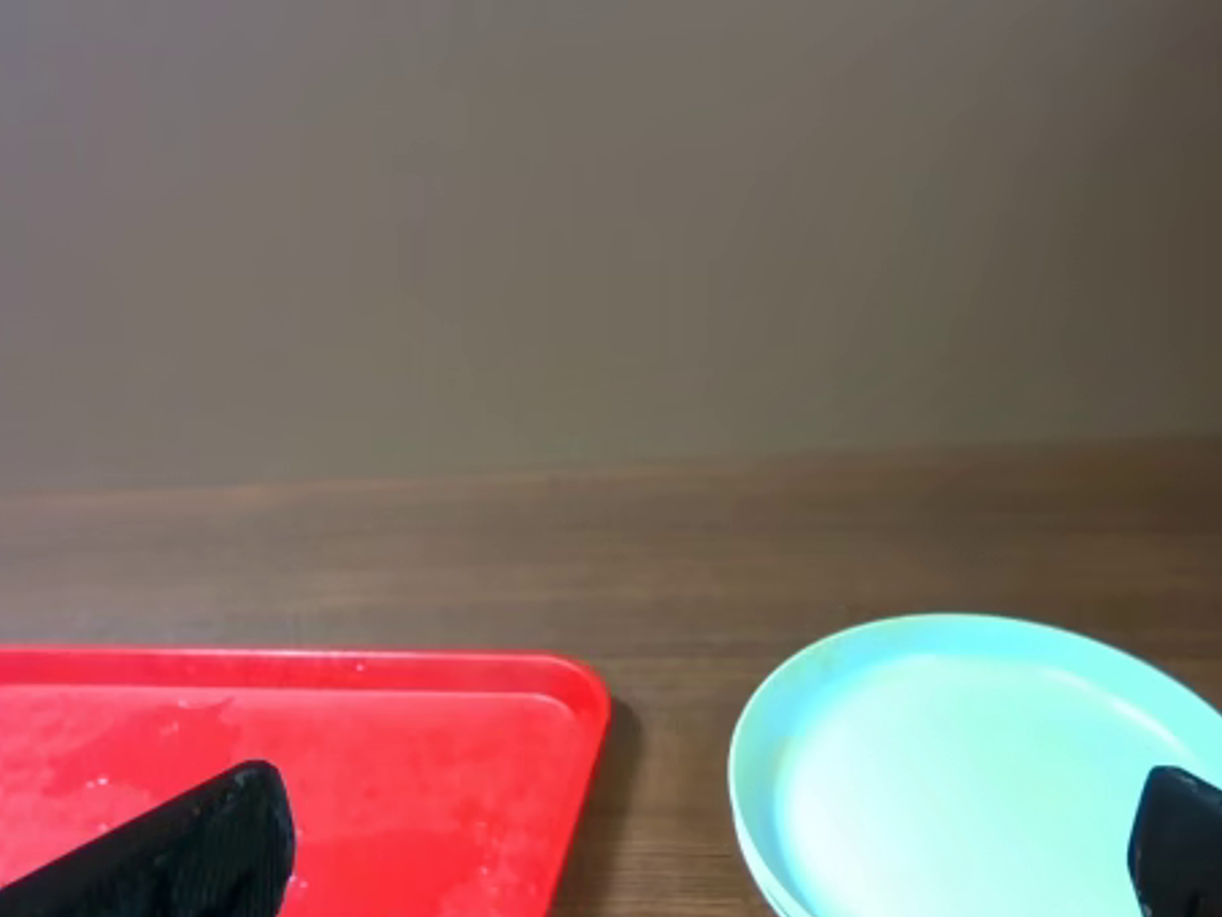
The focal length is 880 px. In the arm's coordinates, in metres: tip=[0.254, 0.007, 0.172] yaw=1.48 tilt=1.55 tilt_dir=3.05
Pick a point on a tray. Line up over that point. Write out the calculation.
Tray: at (25, 742)
Spot straight below the gripper: below the image
Error right in the image ≈ -0.329 m
Error up in the image ≈ 0.236 m
Image right, in the arm's axes = (cos(yaw), sin(yaw)) = (cos(1.48), sin(1.48)) = (0.091, 0.996)
Image up, in the arm's axes = (-sin(yaw), cos(yaw)) = (-0.996, 0.091)
Move = error right × image right + error up × image up = -0.329 × (0.091, 0.996) + 0.236 × (-0.996, 0.091) = (-0.265, -0.306) m
Goal = tip + move = (0.254, 0.007) + (-0.265, -0.306) = (-0.011, -0.299) m
Distance to move = √((-0.265)² + (-0.306)²) = 0.405 m
Lined up before moving (within 0.02 m)? 0.405 ≥ 0.02, so no
